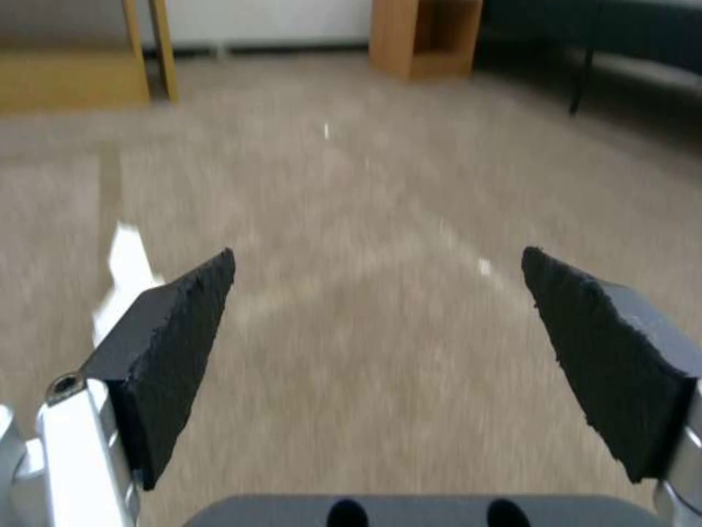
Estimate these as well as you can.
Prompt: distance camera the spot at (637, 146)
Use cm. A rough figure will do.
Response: 116

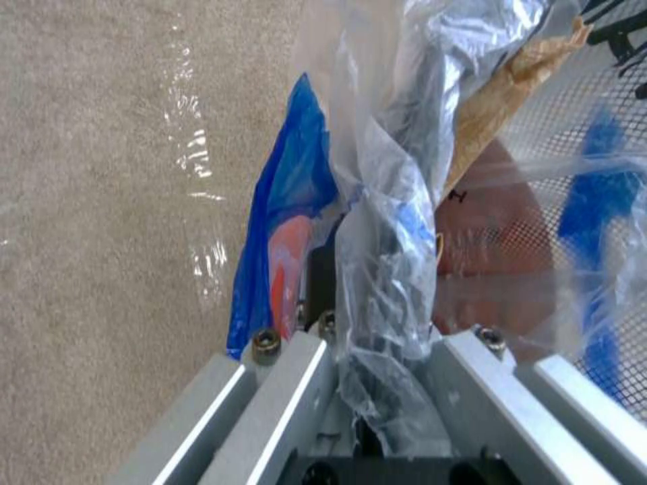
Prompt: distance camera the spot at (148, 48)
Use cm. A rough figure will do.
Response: 41

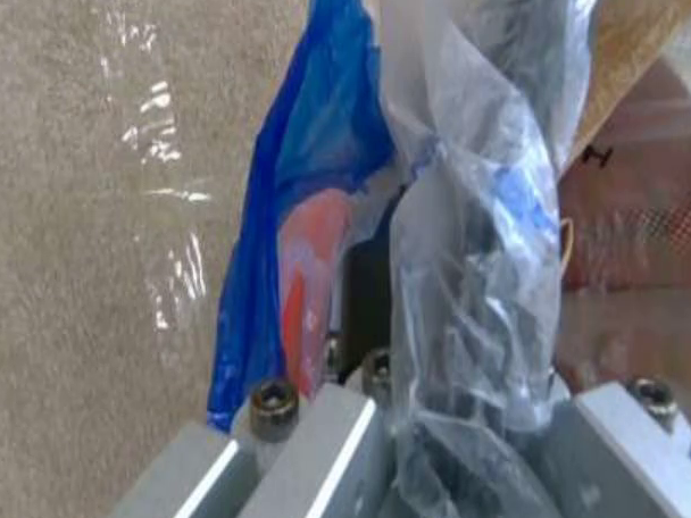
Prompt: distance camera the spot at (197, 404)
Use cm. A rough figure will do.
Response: 40

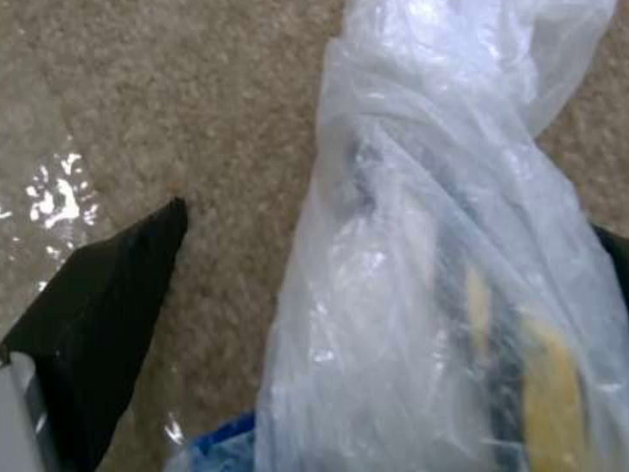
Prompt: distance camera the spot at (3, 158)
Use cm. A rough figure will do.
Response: 12

